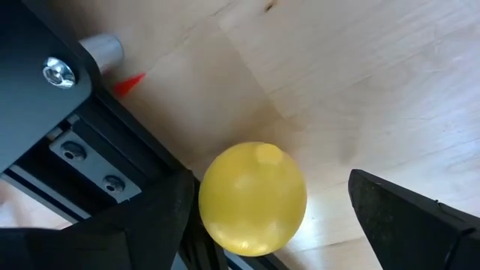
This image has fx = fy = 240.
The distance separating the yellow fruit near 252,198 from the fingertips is 1.0 in.
